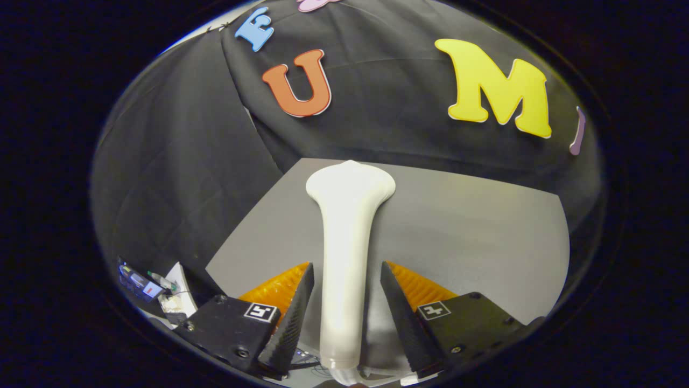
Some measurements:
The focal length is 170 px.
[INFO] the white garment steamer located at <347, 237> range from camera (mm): 145
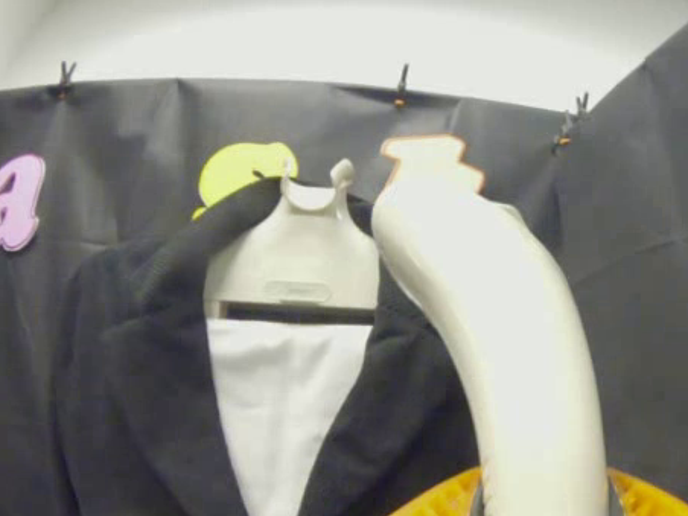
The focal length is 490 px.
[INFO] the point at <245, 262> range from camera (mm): 379
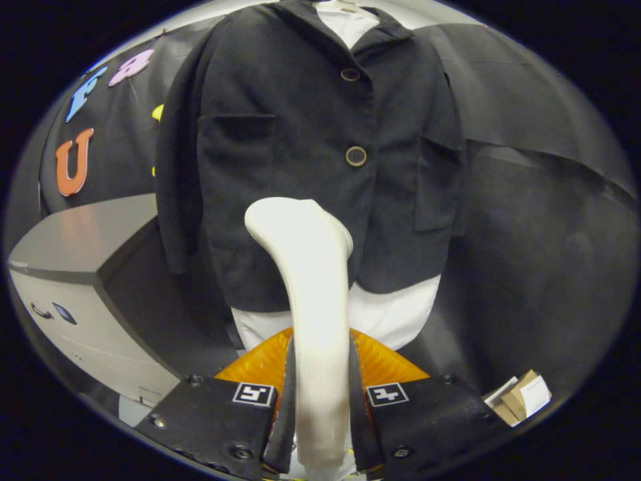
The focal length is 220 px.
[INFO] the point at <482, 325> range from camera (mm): 435
